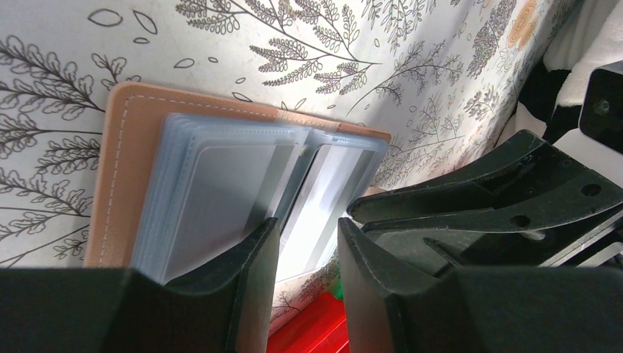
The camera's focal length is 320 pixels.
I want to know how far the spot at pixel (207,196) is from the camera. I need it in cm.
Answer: approximately 10.8 centimetres
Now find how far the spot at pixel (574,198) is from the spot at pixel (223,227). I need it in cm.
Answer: approximately 16.3 centimetres
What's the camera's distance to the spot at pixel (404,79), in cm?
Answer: approximately 18.3 centimetres
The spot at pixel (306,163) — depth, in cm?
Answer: approximately 14.4 centimetres
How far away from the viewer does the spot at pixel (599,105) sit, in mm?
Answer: approximately 174 millimetres
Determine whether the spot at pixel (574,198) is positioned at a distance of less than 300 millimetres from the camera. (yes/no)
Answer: yes
